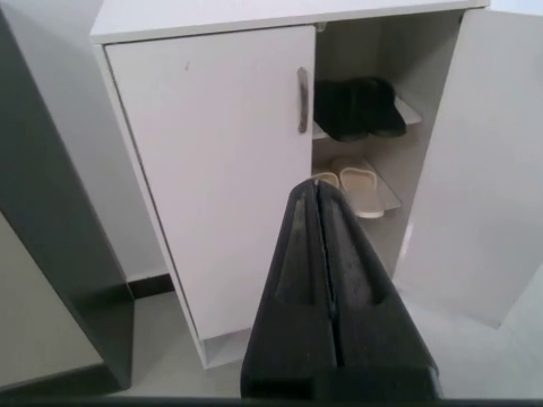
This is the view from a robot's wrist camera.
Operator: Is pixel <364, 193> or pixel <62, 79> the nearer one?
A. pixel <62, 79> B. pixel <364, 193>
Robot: A
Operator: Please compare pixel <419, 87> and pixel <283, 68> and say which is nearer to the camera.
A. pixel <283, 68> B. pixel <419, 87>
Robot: A
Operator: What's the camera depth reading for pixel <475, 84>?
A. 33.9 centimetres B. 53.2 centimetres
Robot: B
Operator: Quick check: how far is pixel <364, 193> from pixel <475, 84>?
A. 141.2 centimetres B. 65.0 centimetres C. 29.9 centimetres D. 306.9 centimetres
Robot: C
